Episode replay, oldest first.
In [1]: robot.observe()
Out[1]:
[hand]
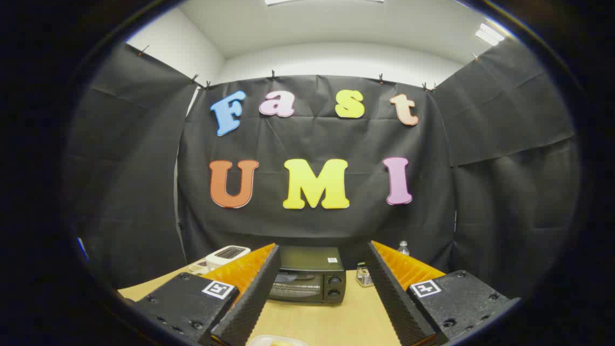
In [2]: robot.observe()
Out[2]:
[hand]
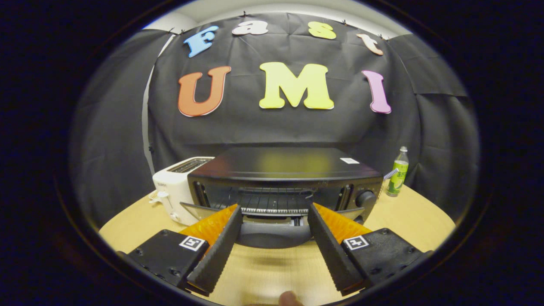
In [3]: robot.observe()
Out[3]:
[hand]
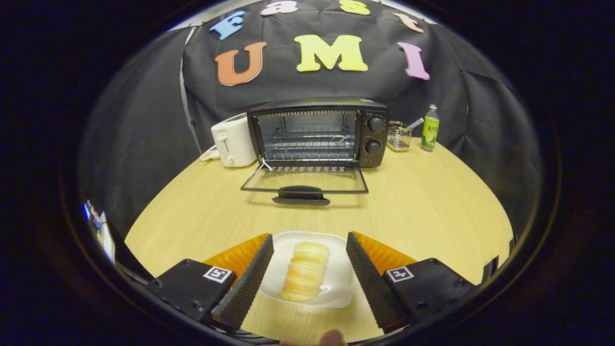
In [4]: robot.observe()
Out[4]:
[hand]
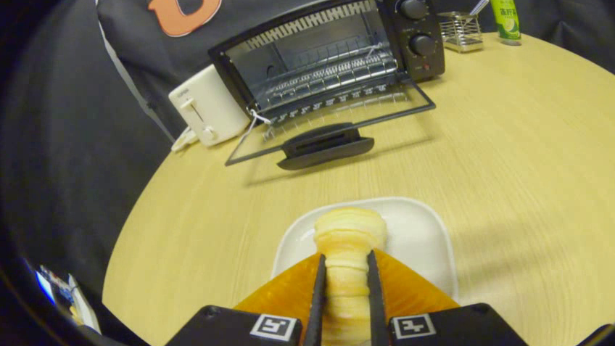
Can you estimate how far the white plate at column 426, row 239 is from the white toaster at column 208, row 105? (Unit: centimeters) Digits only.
41.0
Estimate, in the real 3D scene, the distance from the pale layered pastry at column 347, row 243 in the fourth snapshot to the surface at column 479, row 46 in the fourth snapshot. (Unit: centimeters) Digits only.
49.4
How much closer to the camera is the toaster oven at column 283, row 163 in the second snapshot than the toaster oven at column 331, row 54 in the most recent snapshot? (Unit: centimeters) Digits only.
21.3
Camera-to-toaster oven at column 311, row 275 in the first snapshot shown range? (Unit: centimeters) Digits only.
40.8
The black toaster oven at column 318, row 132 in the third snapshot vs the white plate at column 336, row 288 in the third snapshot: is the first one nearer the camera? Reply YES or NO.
NO
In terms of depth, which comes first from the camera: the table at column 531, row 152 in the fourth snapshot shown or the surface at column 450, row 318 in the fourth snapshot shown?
surface at column 450, row 318 in the fourth snapshot shown
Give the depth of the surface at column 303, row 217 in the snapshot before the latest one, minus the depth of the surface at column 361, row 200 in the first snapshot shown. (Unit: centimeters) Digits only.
-59.7
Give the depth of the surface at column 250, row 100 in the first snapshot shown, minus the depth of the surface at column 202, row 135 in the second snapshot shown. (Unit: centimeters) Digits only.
49.6
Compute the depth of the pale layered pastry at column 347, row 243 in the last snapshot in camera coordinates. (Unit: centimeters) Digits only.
13.8
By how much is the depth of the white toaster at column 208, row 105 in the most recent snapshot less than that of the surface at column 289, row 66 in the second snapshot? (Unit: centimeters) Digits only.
18.2
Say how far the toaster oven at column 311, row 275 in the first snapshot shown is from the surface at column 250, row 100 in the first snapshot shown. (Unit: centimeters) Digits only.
120.3
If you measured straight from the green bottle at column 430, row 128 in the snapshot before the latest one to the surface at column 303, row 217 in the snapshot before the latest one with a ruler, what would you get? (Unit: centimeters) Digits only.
53.9
